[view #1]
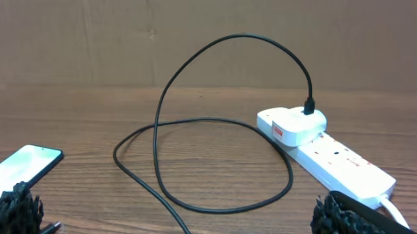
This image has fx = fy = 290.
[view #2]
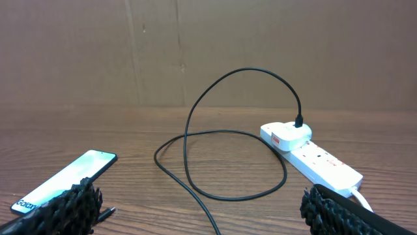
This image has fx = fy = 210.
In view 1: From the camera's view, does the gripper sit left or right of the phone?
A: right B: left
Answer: A
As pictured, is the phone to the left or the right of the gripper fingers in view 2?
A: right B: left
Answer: B
